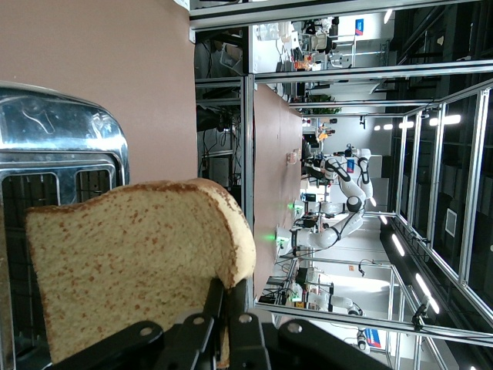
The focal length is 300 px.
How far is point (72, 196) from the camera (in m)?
0.220
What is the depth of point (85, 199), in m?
0.234
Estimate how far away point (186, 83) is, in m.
0.749
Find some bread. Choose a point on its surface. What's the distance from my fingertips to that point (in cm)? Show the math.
Where the fingertips would meet: pixel (228, 294), depth ≈ 16.4 cm
Bread: pixel (131, 257), depth ≈ 15.7 cm
Forward = object depth - fingertip depth = 15.7 - 16.4 = -0.7 cm
Right of the fingertips ≈ -5.1 cm
Down from the fingertips ≈ -2.2 cm
Straight-line distance = √(forward² + right² + down²) = √((-0.7)² + (-5.1)² + (-2.2)²) = 5.6 cm
